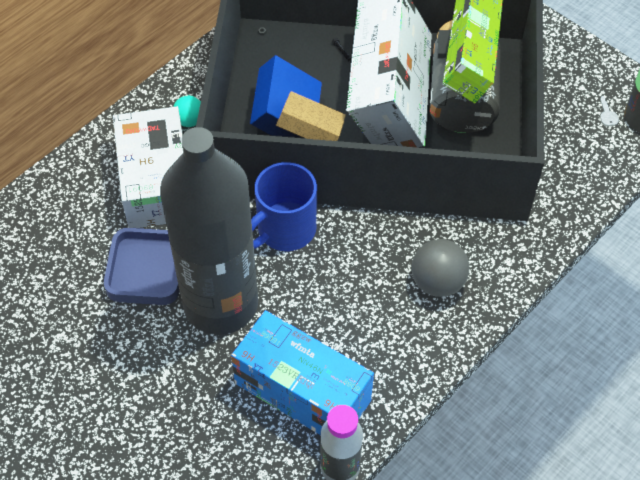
the ball at pixel (188, 110) depth estimate (feet)	4.7
distant one of the bottle at pixel (210, 235), the key at pixel (608, 115)	key
the spot at (490, 205) range from camera (feet)	4.5
the spot at (125, 75) z-depth (feet)	5.5
measured depth of the spot at (635, 302) (feet)	6.8
distance between the ball at pixel (188, 110) and the spot at (125, 75) (feet)	0.9
the spot at (315, 166) z distance from camera (feet)	4.4
